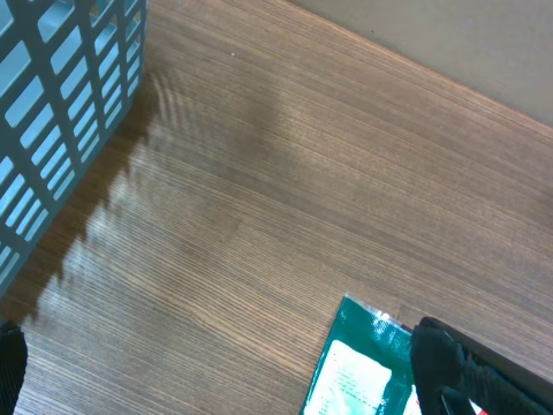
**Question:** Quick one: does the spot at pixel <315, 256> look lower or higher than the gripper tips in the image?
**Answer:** higher

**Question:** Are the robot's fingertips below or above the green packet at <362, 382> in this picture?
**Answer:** above

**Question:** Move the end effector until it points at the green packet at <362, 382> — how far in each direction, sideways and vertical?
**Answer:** 11.4 centimetres to the right / 18.7 centimetres down

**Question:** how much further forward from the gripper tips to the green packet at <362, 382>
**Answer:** 13.8 centimetres

